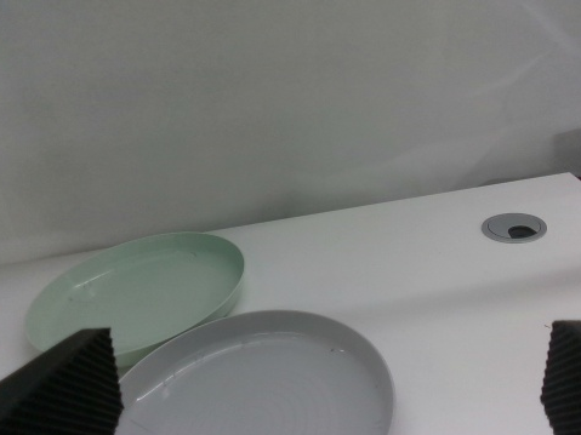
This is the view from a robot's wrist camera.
the green bowl seen at (158, 285) L-R distance from jaws: Left by 0.155 m
the round grey grommet seen at (508, 228) left-right relation to gripper: Right
